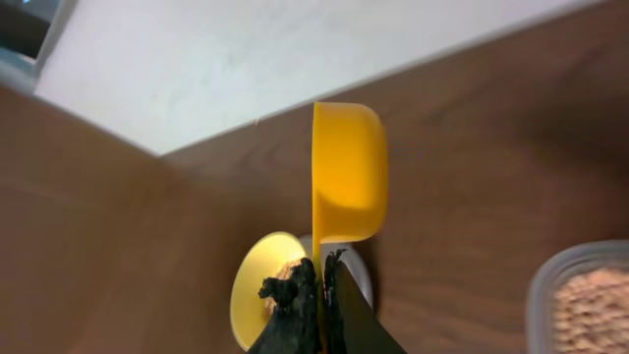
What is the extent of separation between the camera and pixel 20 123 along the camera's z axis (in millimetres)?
792

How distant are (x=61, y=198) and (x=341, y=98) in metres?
0.791

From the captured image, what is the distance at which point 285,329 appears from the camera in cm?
6.4

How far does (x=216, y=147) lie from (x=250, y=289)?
0.477 m

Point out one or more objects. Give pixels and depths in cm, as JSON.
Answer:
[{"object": "bright yellow scoop", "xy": [346, 168], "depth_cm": 10.4}]

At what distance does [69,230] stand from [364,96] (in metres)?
0.842

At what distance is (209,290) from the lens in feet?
1.761

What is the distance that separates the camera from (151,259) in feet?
2.423

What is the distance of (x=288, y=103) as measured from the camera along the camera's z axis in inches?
24.09

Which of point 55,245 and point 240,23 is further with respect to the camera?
point 55,245

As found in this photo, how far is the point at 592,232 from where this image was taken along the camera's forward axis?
245 millimetres

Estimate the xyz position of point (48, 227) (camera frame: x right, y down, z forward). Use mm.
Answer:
(-671, 134, 806)

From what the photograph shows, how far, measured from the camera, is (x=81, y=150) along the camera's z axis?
876mm

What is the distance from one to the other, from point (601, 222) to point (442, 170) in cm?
14.0

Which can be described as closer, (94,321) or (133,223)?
(94,321)

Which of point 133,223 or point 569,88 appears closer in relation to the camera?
point 569,88

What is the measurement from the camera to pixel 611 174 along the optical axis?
0.253m

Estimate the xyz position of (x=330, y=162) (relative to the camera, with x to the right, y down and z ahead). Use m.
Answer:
(0.006, -0.004, 0.104)
